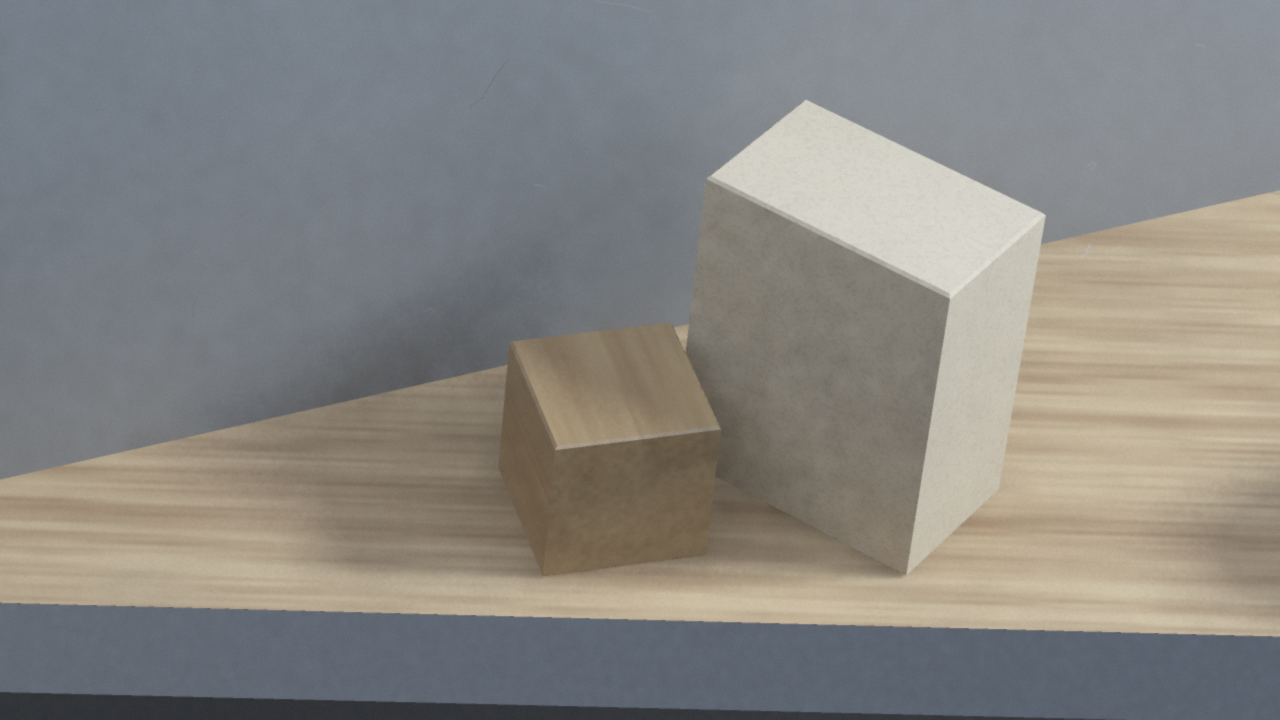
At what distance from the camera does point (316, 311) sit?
1.225 meters

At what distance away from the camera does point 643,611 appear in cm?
119.7

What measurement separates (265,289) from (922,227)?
16.0 cm

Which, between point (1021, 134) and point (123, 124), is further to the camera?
point (1021, 134)

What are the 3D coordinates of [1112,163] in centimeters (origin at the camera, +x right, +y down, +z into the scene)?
(12.3, -5.1, 131.5)

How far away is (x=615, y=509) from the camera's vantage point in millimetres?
1195

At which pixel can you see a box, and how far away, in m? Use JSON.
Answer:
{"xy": [860, 331], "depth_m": 1.182}

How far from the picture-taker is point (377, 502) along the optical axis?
1.219 meters

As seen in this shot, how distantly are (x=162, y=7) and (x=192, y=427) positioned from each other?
128 millimetres

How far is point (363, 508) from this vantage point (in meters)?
1.217

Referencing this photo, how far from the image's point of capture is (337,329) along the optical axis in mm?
1231

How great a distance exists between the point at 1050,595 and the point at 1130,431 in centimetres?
6.9

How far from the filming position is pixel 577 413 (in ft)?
3.897

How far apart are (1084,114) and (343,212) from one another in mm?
208

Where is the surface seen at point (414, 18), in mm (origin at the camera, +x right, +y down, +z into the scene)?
(-53, -80, 1181)

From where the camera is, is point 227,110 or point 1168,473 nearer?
point 227,110

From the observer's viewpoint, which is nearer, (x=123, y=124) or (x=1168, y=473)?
(x=123, y=124)

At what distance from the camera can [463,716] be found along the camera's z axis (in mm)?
765
